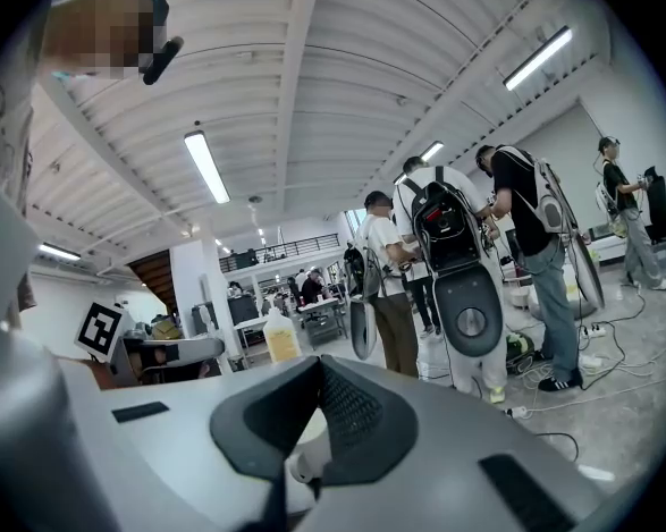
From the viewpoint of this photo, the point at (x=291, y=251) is 389.8cm away.
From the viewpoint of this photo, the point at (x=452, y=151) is 275.5cm away.
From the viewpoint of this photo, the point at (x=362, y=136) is 214.4cm away.
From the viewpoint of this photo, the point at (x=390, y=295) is 112.1cm away.
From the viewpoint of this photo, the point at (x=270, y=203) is 316.2cm away.
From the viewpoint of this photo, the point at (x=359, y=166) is 286.2cm away.
